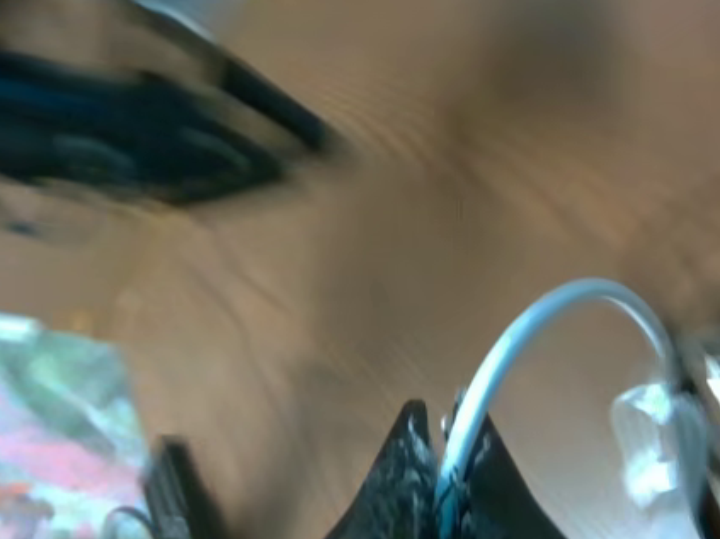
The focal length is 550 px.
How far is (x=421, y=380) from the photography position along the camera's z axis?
386mm

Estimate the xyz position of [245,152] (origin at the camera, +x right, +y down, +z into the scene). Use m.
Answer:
(-0.048, -0.051, 0.246)

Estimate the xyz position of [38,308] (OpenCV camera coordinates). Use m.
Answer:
(-0.478, 0.058, 0.894)

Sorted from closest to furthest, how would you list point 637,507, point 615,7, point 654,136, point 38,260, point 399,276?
point 637,507 → point 654,136 → point 615,7 → point 399,276 → point 38,260

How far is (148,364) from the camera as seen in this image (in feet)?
2.561

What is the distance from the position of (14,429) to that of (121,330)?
9.61 inches

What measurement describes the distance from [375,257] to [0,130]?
0.276m

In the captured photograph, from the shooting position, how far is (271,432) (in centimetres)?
51.2

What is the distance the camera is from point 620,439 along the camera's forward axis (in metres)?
0.267

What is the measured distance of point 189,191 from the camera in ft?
0.819

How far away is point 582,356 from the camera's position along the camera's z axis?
11.63 inches

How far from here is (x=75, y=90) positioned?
0.247 metres

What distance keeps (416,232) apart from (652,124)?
192mm

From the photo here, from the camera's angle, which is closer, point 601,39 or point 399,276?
point 601,39

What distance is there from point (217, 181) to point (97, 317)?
0.778m

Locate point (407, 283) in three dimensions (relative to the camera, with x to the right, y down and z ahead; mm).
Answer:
(38, 10, 424)

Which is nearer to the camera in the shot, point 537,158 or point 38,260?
point 537,158

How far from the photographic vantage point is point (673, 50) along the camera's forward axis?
298mm

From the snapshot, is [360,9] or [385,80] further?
[360,9]

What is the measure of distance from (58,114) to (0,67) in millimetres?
32

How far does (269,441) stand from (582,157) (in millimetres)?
361

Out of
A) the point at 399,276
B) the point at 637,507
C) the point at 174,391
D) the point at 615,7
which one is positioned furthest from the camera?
the point at 174,391

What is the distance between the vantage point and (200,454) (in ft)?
1.979
